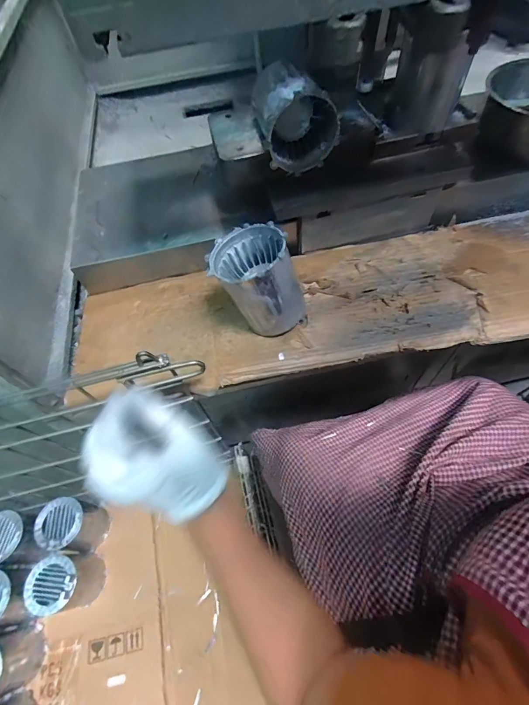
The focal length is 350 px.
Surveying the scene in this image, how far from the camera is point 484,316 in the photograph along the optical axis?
452 mm

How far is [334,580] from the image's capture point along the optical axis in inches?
17.75

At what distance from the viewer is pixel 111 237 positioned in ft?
1.745

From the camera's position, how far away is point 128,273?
543 mm

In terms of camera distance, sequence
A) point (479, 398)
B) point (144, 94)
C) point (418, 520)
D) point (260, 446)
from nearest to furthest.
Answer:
point (418, 520) → point (479, 398) → point (260, 446) → point (144, 94)

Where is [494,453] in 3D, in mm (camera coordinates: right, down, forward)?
(330, 145, 497)

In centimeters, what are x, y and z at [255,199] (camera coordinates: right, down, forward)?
(-1.3, -23.0, 51.9)

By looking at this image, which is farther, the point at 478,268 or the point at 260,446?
the point at 260,446

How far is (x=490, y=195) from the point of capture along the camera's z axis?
1.819ft

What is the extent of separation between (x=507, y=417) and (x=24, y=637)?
91.8 cm

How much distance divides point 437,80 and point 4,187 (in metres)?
0.584

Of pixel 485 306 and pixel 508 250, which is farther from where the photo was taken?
pixel 508 250

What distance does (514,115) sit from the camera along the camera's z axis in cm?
48.6

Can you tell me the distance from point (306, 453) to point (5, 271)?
0.512m

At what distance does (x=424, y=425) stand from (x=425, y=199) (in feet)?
1.192

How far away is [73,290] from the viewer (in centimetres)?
58.0

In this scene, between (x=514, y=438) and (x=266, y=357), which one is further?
(x=514, y=438)

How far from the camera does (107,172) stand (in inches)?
23.68

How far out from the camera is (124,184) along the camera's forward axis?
22.48 inches

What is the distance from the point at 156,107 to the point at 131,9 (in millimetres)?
887

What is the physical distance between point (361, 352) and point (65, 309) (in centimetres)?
46.0

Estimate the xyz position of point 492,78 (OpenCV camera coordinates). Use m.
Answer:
(0.349, -0.418, 0.529)

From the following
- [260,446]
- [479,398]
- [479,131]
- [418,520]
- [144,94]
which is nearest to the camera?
[418,520]
